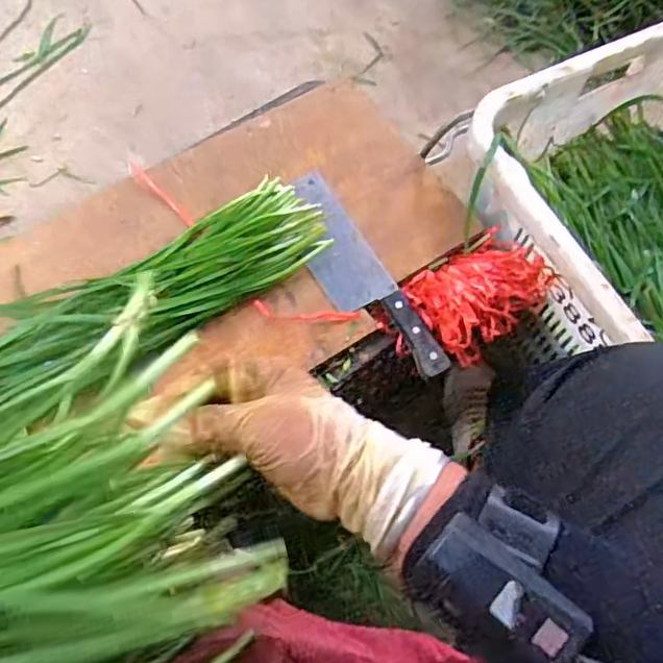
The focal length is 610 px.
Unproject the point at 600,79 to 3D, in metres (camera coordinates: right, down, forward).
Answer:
(0.335, -0.313, 0.763)

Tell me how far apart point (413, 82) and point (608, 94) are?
1.369ft

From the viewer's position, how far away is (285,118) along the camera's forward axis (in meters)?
0.73

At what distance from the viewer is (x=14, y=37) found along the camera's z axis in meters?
1.17

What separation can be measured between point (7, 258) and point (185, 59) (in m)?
0.67

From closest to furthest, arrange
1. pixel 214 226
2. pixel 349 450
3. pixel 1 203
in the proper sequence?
pixel 349 450 → pixel 214 226 → pixel 1 203

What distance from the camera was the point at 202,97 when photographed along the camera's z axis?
3.691ft

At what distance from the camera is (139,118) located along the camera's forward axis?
1108mm

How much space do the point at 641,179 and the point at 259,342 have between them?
557mm

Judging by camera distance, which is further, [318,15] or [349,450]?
[318,15]

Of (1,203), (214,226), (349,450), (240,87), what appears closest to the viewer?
(349,450)

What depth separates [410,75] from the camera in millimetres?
1129

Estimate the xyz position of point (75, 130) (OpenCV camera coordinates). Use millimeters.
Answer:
(-453, -355, 1087)

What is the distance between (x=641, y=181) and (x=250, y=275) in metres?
0.54

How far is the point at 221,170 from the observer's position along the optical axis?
0.69 metres

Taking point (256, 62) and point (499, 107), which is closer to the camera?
point (499, 107)

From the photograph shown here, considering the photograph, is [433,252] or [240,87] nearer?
[433,252]

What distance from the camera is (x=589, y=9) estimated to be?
1.19 m

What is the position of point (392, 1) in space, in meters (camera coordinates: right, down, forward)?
(0.121, -0.654, 1.217)

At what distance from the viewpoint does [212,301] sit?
0.61 m

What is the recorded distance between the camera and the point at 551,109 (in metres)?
0.74

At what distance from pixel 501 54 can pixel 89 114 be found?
80.2 centimetres

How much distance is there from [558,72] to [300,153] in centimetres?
30.4
